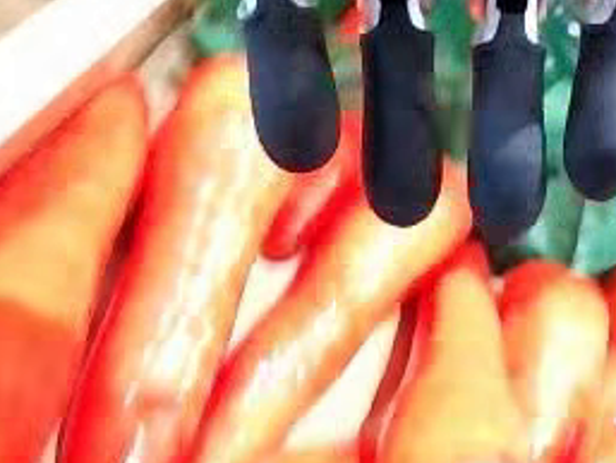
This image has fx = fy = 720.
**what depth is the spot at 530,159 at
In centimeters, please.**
I'd say 12.2 cm.

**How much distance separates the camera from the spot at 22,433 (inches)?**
The depth is 6.1 in.

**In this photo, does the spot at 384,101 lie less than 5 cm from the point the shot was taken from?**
No.

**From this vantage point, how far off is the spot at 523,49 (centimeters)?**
The depth is 11.7 cm.

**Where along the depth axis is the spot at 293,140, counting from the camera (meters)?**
I'd say 0.126 m.

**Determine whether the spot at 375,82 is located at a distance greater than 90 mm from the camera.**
Yes.

